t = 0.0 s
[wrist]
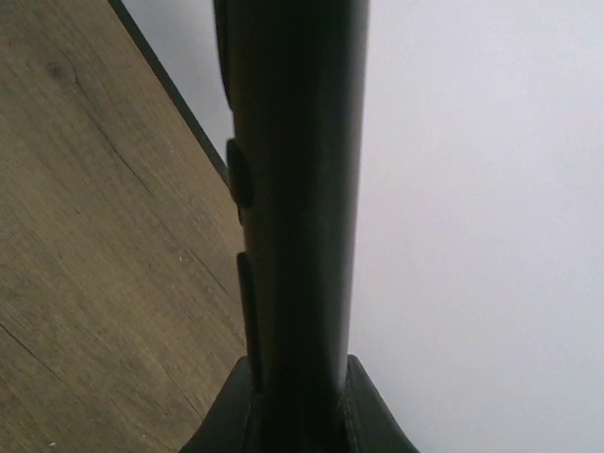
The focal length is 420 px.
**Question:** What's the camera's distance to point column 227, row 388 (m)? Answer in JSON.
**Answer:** {"estimate_m": 0.077}

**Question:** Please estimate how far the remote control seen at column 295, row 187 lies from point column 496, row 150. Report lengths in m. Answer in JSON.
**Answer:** {"estimate_m": 0.343}

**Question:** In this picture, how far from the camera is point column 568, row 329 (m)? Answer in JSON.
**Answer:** {"estimate_m": 0.401}

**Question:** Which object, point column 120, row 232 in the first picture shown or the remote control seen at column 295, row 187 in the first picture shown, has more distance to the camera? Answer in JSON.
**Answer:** {"estimate": "point column 120, row 232 in the first picture shown"}

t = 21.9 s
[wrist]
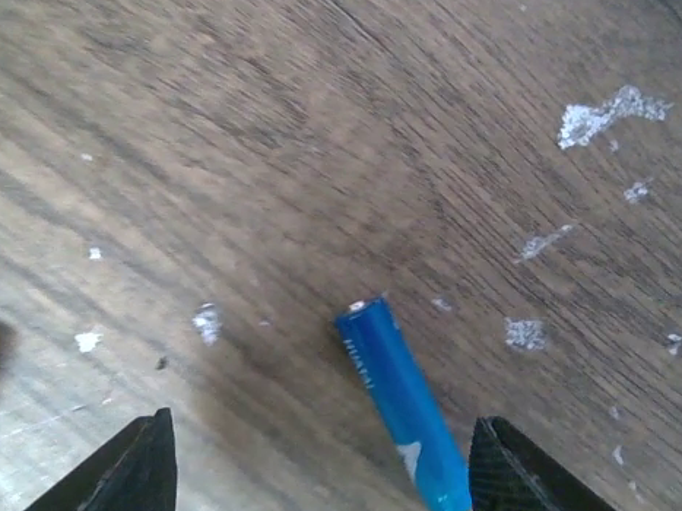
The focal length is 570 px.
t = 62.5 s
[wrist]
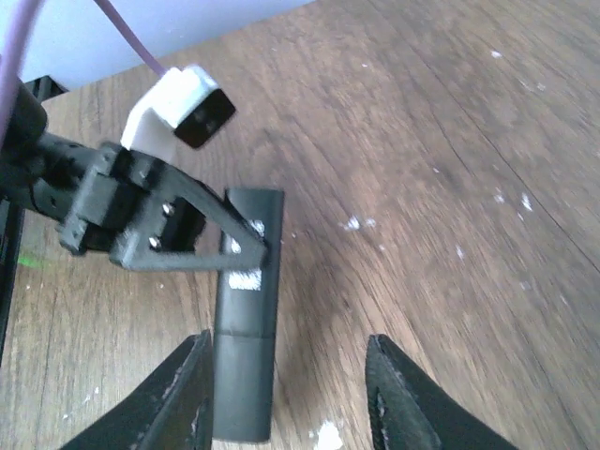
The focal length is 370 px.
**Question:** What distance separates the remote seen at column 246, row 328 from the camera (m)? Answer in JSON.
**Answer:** {"estimate_m": 0.217}

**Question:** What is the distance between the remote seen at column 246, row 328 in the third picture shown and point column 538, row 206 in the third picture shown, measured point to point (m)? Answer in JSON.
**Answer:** {"estimate_m": 0.246}

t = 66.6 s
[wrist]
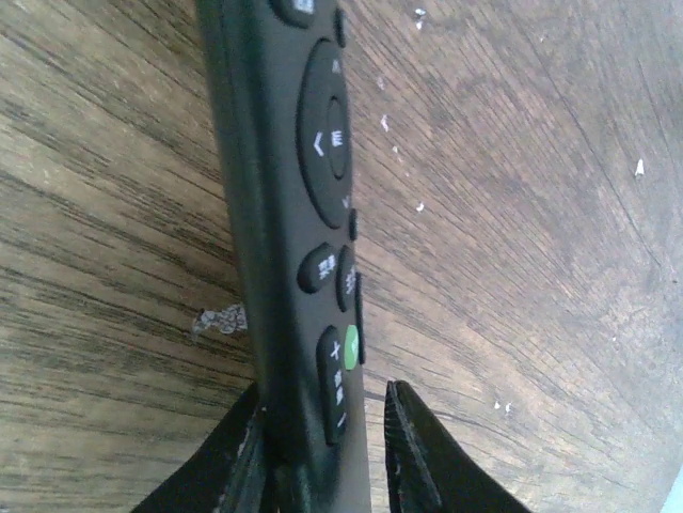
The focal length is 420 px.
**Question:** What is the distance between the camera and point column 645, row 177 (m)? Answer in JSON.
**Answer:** {"estimate_m": 0.186}

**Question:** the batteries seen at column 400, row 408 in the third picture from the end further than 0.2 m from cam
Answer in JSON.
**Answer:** {"estimate": false}

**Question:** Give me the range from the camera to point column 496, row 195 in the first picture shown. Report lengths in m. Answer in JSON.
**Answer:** {"estimate_m": 0.363}

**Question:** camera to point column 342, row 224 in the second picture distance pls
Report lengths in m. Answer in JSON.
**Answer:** {"estimate_m": 0.112}

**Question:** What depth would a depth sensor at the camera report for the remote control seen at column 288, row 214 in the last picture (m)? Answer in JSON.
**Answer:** {"estimate_m": 0.061}

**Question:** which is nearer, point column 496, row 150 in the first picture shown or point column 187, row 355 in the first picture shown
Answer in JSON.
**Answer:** {"estimate": "point column 187, row 355 in the first picture shown"}

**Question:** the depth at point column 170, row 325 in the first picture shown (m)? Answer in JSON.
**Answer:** {"estimate_m": 0.293}

